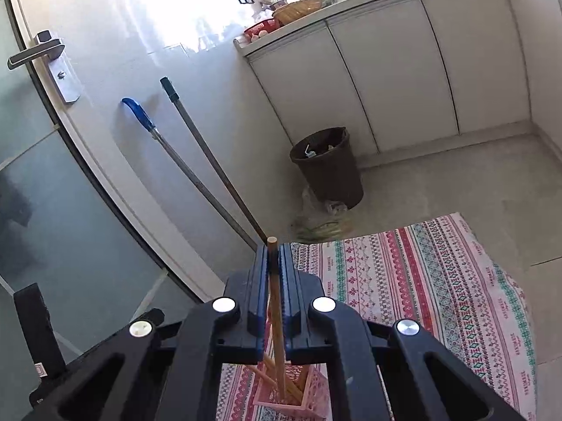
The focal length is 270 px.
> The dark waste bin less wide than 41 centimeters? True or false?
true
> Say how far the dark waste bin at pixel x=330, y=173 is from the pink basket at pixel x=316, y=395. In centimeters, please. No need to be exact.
82 centimeters or so.
